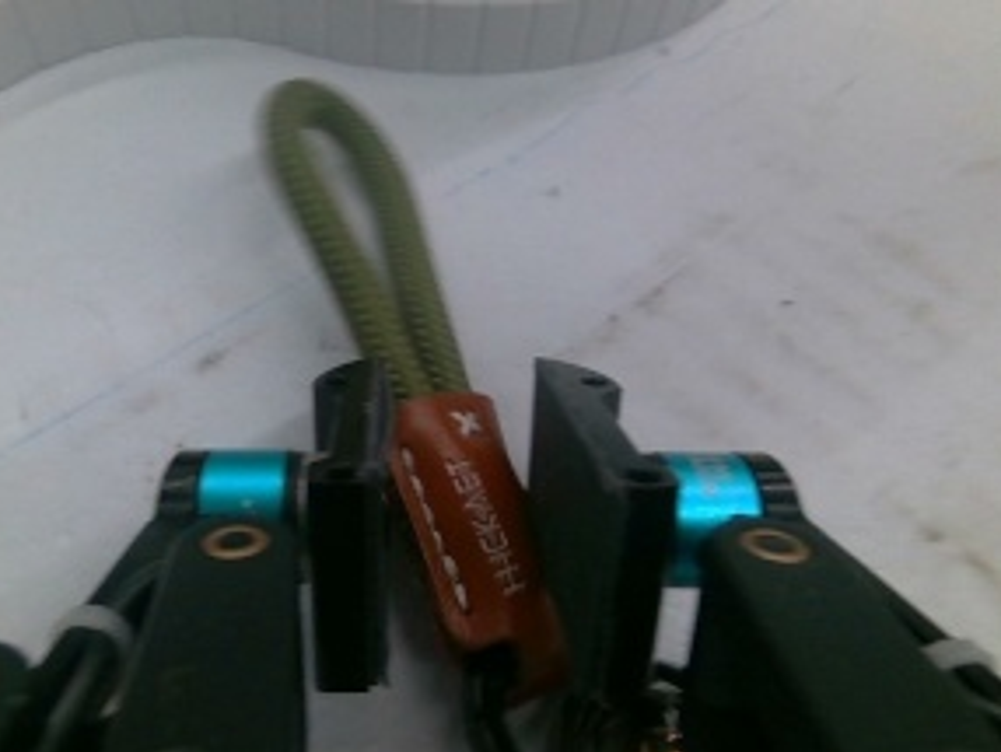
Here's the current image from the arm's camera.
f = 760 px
How wide must the gripper open to fit around the orange tag? [metres]
Around 0.013 m.
Figure out the length of the orange tag. [metres]
Around 0.037 m.
